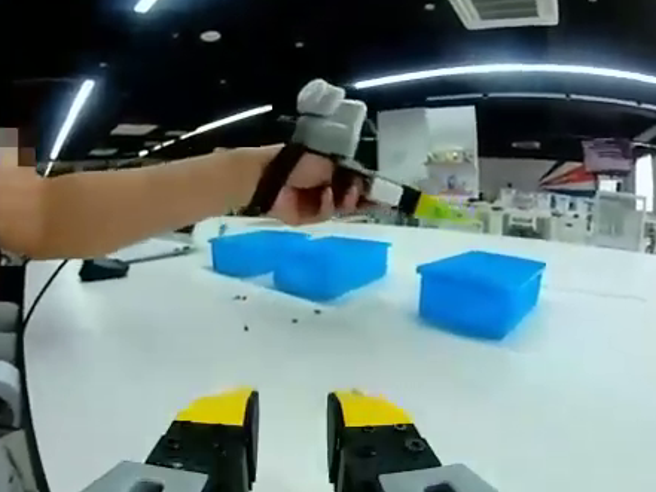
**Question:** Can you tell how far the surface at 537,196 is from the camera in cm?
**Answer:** about 420cm

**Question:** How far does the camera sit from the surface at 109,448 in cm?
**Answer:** about 12cm

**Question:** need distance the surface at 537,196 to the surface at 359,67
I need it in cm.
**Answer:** about 339cm

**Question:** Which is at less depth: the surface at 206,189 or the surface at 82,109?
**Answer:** the surface at 206,189

